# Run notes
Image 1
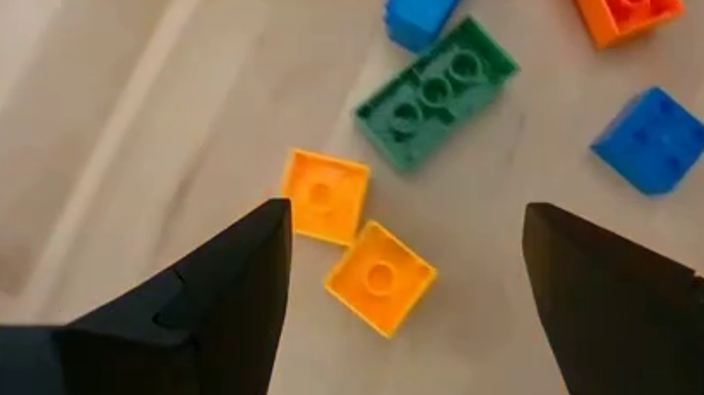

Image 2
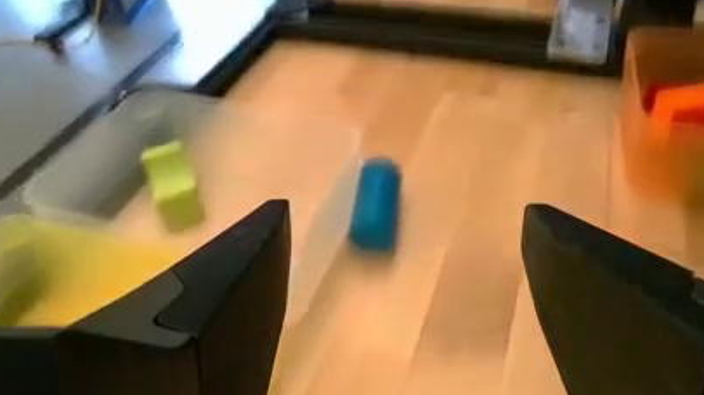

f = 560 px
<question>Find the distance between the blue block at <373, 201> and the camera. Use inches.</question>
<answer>around 14.3 inches</answer>
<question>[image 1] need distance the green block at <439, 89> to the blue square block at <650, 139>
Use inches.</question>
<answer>around 3.4 inches</answer>
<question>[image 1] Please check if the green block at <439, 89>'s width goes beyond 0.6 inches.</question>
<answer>yes</answer>
